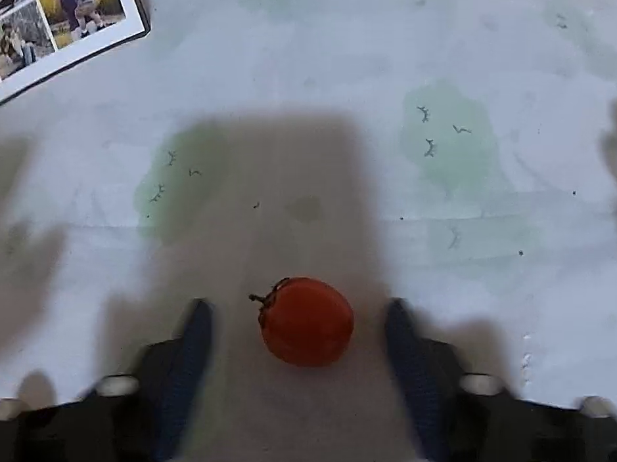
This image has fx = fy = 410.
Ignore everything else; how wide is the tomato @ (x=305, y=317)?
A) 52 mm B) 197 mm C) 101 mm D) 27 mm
D)
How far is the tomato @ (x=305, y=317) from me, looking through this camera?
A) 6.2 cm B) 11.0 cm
B)
